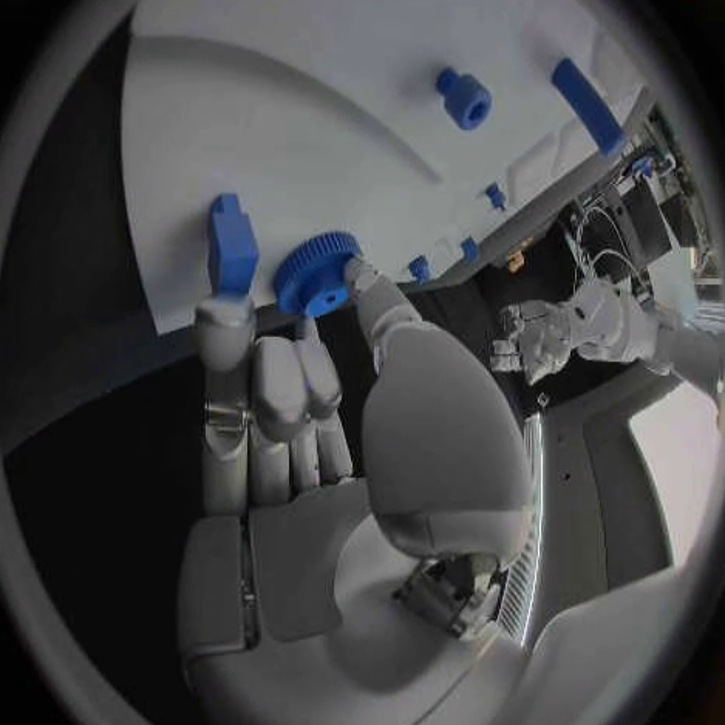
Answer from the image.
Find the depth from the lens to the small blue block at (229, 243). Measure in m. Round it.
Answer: 0.05
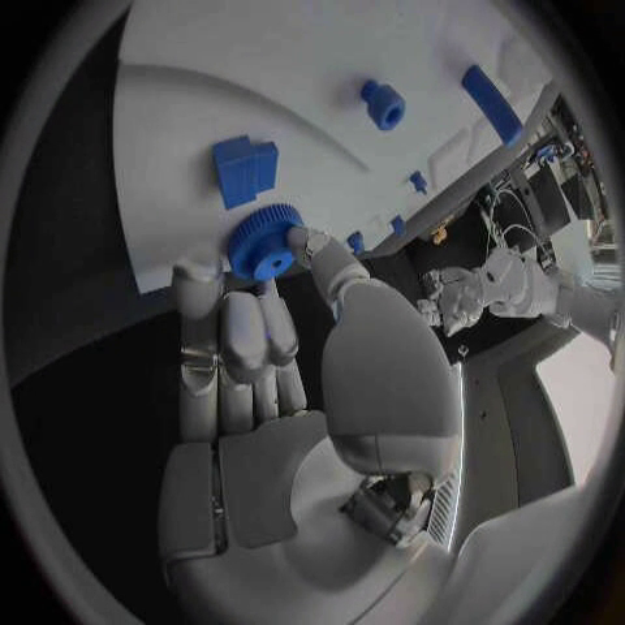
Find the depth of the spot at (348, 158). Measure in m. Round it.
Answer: 0.10
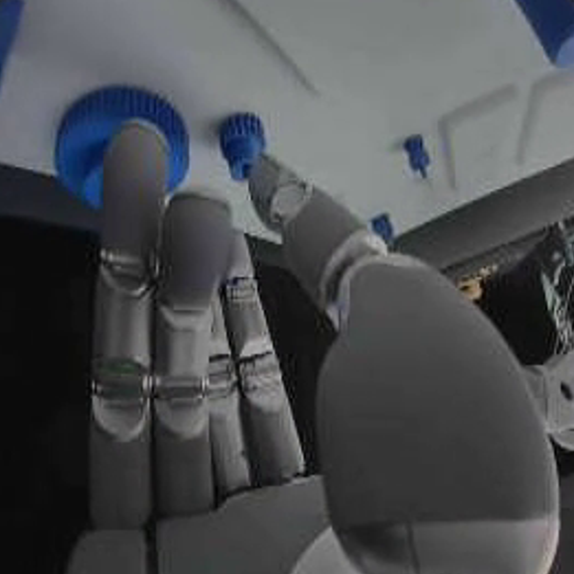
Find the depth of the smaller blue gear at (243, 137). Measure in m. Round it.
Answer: 0.13
